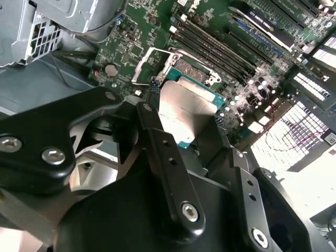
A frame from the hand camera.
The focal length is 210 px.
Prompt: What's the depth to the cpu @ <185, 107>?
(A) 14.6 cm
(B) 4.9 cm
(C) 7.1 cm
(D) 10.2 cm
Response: A

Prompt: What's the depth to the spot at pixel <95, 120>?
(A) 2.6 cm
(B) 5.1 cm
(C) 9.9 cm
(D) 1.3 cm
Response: C

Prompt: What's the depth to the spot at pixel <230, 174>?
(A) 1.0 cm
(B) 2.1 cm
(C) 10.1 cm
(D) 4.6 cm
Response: C

